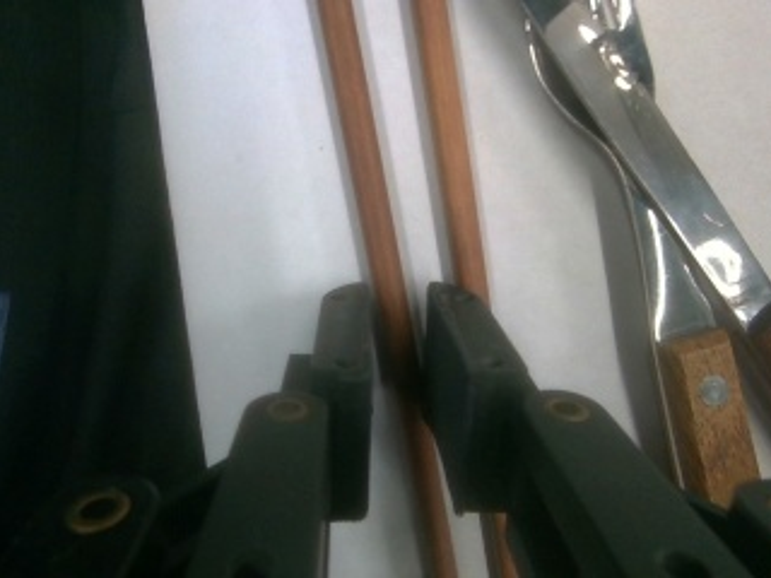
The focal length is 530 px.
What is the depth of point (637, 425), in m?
0.111
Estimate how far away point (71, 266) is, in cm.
13.2
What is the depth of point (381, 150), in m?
0.108
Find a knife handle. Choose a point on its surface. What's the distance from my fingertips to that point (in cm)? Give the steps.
Where the fingertips would meet: at (392, 319), depth ≈ 11.2 cm
Knife handle: at (714, 451), depth ≈ 9.9 cm
Forward = object depth − fingertip depth = 9.9 − 11.2 = -1.3 cm
Right of the fingertips ≈ 6.1 cm
Down from the fingertips ≈ 2.5 cm
Total distance = √(forward² + right² + down²) = √((-1.3)² + 6.1² + 2.5²) = 6.7 cm
